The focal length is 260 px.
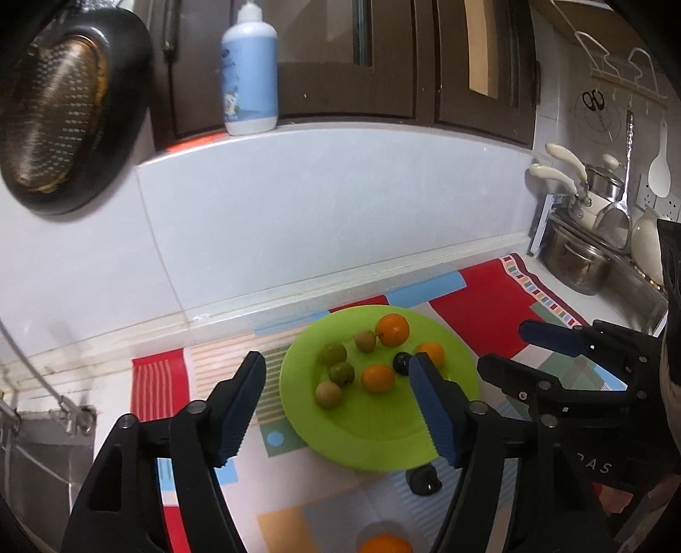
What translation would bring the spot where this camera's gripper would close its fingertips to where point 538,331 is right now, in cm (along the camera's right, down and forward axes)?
(14.5, -0.4, 1.5)

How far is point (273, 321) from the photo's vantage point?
334 millimetres

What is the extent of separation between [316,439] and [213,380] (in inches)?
5.81

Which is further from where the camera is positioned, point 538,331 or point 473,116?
point 473,116

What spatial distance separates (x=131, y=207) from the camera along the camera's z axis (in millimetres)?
198

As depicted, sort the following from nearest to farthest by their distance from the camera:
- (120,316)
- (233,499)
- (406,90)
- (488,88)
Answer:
(233,499)
(120,316)
(406,90)
(488,88)

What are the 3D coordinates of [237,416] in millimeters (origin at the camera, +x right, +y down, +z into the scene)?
(-35, 45, 79)

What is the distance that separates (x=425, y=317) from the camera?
13.27 inches

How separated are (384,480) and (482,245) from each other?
0.434 m

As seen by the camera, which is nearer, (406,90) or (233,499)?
(233,499)

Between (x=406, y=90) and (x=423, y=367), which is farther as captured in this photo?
(x=406, y=90)

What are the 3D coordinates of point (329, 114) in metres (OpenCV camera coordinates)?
(-0.010, -0.229, 0.289)

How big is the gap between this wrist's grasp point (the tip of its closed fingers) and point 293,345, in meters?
0.182

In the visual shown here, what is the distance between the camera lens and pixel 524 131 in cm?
41.3

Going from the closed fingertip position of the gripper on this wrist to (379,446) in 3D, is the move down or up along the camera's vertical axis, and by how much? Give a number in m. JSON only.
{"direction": "down", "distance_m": 0.112}

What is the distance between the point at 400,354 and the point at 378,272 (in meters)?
0.138

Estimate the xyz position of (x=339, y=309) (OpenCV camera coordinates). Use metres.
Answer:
(0.003, 0.028, 0.364)

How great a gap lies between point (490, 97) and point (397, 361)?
51.5 centimetres

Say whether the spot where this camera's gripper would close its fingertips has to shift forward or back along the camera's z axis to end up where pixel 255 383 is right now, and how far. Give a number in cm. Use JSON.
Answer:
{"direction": "back", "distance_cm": 3.0}

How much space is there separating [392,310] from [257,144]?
0.264 meters

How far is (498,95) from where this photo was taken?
1.128 ft

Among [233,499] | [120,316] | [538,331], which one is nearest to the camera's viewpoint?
[538,331]

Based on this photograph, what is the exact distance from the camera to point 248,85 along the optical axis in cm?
18.8

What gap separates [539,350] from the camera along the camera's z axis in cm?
29.6

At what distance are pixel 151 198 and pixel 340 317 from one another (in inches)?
10.66

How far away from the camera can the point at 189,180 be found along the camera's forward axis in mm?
214

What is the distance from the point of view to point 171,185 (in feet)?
0.684
